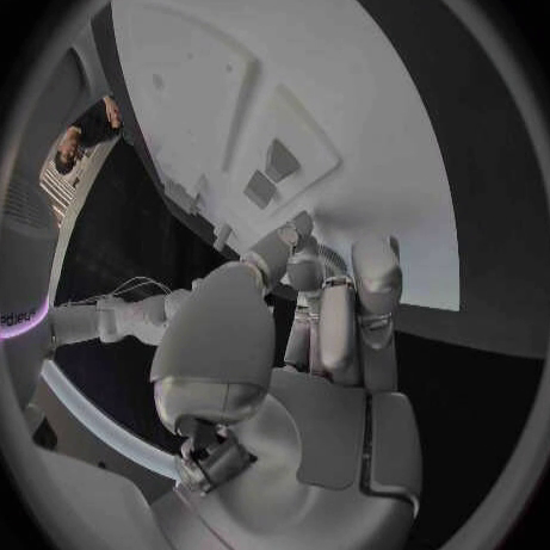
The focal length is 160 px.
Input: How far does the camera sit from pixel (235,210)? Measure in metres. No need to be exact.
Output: The camera is 0.21 metres from pixel (235,210).
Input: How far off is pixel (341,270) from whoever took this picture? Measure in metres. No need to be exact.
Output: Roughly 0.17 metres.
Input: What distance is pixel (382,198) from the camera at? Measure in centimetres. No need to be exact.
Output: About 9 centimetres from the camera.
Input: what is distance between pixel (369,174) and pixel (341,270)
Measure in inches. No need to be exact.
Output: It comes to 4 inches.
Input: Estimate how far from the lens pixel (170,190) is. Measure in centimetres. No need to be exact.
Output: Depth: 24 centimetres.
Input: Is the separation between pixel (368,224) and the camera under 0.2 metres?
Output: Yes.
